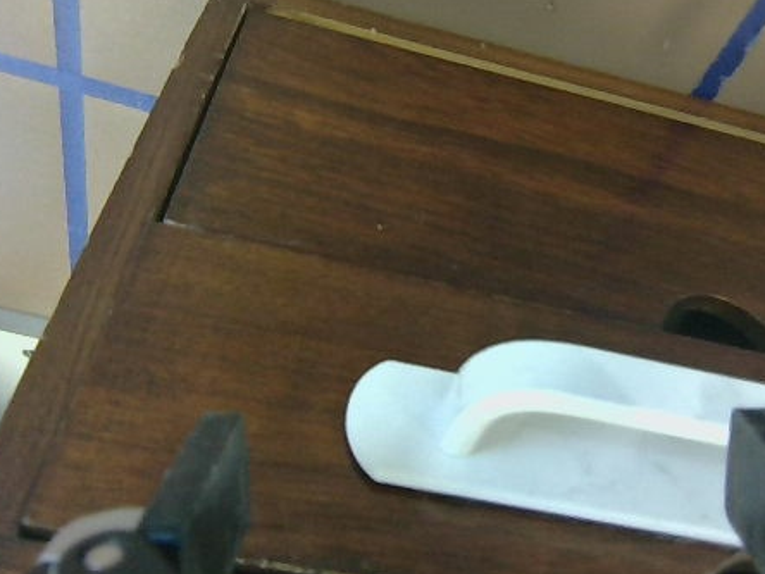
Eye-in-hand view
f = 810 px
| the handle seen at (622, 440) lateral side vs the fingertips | Right |
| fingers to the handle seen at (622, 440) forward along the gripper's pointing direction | 0.026 m |
